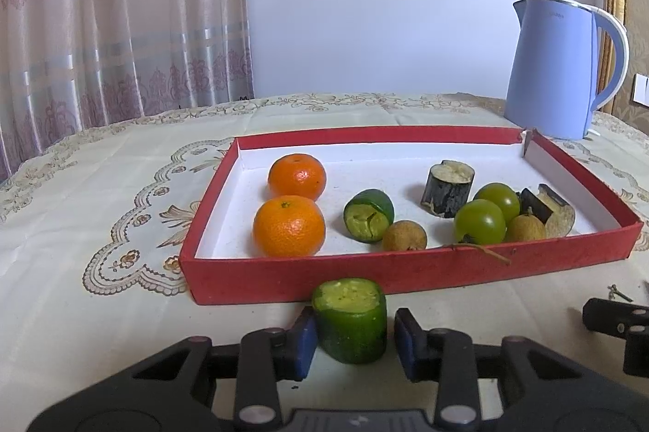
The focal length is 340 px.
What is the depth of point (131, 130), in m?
0.470
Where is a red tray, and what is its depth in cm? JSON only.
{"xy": [239, 276], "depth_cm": 16.6}
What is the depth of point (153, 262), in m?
0.207
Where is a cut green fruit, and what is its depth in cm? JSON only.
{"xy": [349, 308], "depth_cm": 13.6}
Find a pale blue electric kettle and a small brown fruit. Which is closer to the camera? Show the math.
Pale blue electric kettle: pixel (551, 96), depth ≈ 44.3 cm
Small brown fruit: pixel (405, 235), depth ≈ 19.5 cm
Comparison: 19.5 < 44.3
Closer to the camera: small brown fruit
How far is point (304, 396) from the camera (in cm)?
13.6
